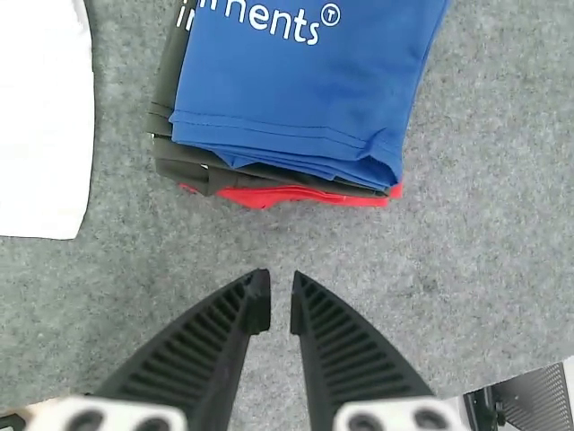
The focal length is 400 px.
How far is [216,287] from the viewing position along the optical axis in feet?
0.938

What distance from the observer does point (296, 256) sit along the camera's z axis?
11.83 inches

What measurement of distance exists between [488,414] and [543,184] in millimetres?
905

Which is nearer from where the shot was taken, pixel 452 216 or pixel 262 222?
pixel 262 222

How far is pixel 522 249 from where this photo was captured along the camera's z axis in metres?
0.352

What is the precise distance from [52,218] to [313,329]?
219mm

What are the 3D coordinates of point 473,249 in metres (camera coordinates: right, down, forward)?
(0.148, 0.028, 0.339)

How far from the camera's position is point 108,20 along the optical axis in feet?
0.836

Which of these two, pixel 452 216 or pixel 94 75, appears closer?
pixel 94 75

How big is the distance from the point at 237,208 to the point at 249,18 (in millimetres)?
121

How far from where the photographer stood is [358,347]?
0.098m

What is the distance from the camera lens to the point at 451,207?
13.03 inches

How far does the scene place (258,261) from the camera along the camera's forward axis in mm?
293

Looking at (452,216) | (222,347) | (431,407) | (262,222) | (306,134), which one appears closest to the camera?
(431,407)

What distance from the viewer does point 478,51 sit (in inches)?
12.72

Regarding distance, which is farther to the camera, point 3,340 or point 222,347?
point 3,340

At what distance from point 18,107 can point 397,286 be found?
29.0cm

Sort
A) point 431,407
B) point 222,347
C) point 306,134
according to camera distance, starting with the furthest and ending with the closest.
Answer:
1. point 306,134
2. point 222,347
3. point 431,407

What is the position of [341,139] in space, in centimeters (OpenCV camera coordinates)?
(2.7, -4.4, 23.6)

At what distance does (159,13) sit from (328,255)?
202 millimetres

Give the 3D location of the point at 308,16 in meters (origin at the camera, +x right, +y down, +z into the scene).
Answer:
(0.008, -0.121, 0.247)

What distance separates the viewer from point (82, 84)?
25.4 cm

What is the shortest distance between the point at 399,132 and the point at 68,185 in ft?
0.696
